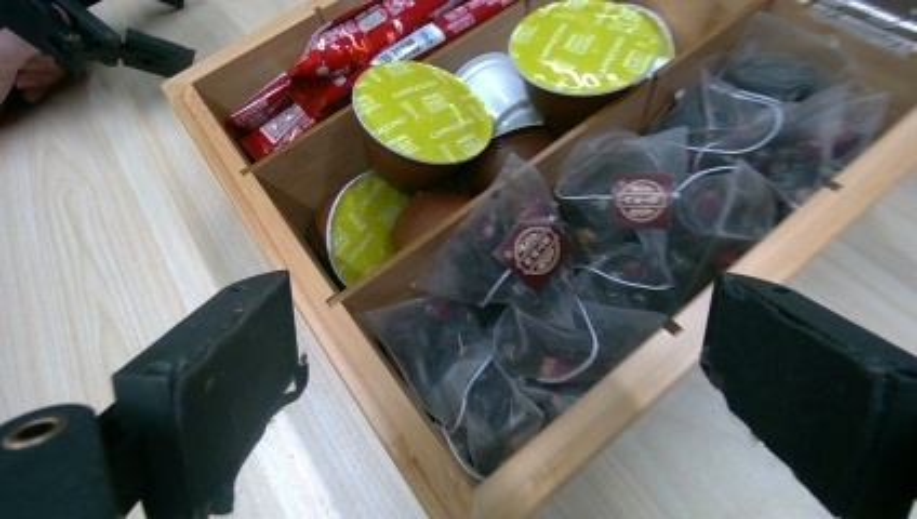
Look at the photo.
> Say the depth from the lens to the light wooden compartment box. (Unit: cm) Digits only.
11.4
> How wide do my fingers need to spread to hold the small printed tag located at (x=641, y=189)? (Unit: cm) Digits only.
1.9
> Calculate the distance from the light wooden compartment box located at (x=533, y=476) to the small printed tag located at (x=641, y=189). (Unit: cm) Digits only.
10.4
